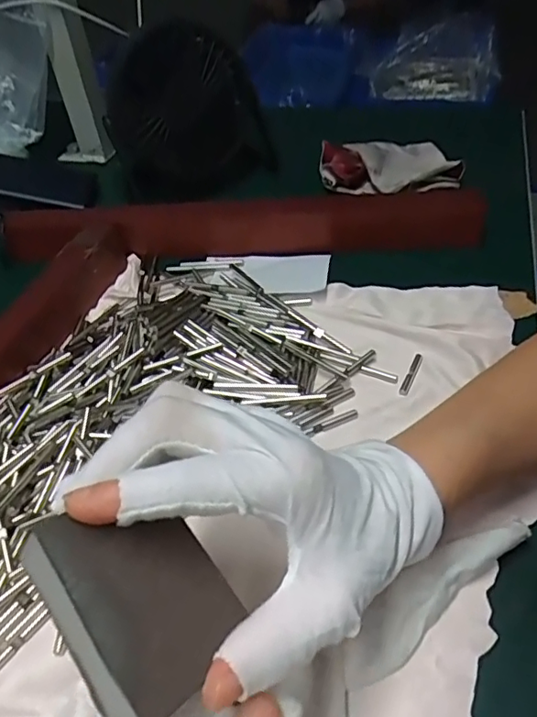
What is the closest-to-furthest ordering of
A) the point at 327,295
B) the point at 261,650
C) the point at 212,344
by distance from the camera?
the point at 261,650 < the point at 212,344 < the point at 327,295

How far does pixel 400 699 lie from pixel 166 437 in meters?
0.157

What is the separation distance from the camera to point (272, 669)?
0.570ft

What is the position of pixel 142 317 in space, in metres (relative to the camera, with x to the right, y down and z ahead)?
(-0.090, -0.029, 0.397)

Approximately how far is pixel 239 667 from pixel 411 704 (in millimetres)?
112

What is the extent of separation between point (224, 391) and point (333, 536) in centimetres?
17.2

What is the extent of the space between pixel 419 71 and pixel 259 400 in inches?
47.26

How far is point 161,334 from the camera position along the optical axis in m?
0.383

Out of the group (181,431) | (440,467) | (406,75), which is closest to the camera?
(181,431)

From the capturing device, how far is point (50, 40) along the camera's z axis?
1.698ft

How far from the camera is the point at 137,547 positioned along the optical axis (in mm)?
187

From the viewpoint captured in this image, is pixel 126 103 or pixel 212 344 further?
pixel 126 103

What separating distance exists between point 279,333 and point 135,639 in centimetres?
24.3

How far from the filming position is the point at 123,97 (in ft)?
1.560

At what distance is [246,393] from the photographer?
35.2 centimetres

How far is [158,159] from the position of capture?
509 mm

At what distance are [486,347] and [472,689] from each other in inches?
7.89

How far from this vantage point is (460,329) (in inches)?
14.68

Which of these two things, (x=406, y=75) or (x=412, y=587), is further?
(x=406, y=75)

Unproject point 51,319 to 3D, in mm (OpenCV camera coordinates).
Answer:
(-157, -28, 404)

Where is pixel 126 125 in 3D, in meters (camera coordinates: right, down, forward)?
(-0.123, -0.203, 0.486)

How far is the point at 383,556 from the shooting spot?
0.682 ft

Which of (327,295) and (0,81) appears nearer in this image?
(327,295)
